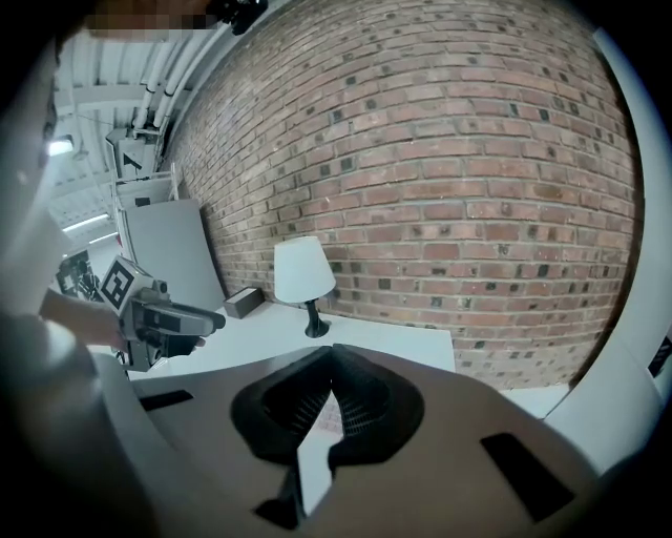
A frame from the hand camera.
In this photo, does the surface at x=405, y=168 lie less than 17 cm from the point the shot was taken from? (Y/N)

N

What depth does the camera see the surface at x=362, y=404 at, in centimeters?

6.6 cm

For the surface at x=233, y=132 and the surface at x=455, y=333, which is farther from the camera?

the surface at x=233, y=132

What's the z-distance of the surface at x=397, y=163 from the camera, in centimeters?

38.9 cm

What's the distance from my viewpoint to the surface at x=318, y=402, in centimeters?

8.1 cm

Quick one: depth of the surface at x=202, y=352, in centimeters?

51.6 cm

